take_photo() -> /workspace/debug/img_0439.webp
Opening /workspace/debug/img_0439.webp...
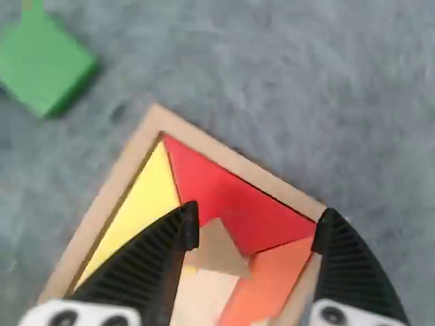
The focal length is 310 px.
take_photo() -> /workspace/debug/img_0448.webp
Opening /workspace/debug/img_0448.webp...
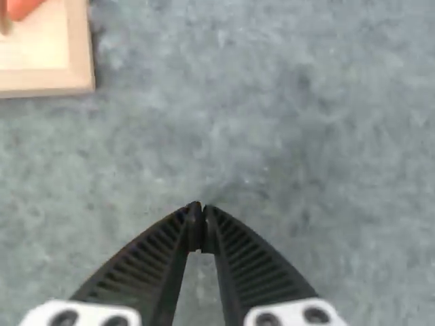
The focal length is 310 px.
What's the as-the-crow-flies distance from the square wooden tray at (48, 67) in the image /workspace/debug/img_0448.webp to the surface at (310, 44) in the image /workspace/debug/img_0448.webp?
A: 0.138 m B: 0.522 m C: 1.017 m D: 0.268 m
A
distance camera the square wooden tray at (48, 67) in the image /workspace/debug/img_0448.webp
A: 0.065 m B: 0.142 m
B
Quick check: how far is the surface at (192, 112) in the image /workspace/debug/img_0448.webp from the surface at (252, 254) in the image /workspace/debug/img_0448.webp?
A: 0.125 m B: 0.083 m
B
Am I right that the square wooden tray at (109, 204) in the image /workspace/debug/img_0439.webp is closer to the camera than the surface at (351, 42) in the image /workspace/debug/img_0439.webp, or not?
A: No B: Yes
B
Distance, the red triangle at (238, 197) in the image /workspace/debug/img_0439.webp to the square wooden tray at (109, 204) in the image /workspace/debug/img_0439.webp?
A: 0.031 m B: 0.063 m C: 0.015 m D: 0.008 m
B
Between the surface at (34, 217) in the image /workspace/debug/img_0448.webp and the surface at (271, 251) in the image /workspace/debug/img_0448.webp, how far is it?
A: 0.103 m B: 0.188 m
A
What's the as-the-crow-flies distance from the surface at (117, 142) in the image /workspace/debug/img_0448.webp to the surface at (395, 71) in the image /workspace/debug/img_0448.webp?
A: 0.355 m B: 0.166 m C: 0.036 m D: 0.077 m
B
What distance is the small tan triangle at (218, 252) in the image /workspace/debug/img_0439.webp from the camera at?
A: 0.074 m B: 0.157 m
B
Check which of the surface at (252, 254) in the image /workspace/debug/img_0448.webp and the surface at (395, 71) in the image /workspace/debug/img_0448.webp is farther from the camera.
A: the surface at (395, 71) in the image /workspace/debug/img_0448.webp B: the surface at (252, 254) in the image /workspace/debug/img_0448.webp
A
